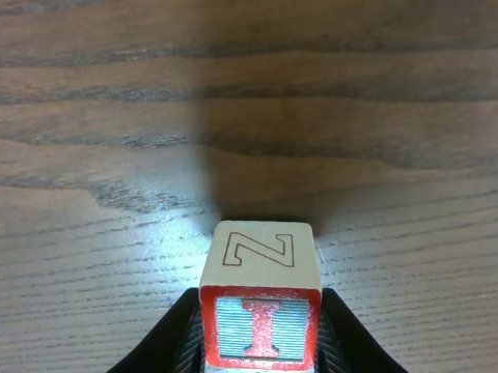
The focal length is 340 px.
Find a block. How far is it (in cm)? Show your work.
Pixel: (259, 289)
Endpoints: (199, 296), (320, 296)
Size in the image = 320 - 199 = 121 px
True size ≈ 2.9 cm
Distance from the camera = focal length * true size / size in the image = 340 * 2.9 / 121 = 8.1 cm
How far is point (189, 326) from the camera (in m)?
0.08
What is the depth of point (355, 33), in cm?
9.0
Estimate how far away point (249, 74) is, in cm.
9.5
